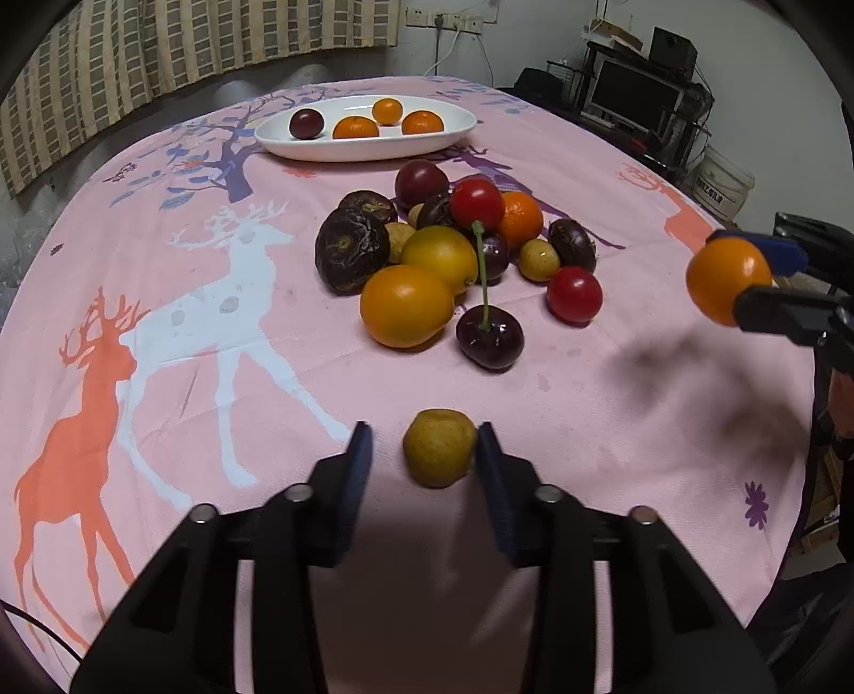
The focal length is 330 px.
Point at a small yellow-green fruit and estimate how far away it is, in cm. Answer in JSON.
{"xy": [439, 447], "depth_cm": 10.6}
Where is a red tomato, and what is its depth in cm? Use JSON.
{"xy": [574, 294], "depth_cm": 15.7}
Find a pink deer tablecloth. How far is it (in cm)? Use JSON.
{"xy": [214, 331], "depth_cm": 15.1}
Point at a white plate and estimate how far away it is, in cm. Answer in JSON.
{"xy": [369, 152], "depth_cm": 24.5}
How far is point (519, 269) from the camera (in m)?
0.197
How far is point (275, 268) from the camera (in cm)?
18.2
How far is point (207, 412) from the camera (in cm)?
12.4
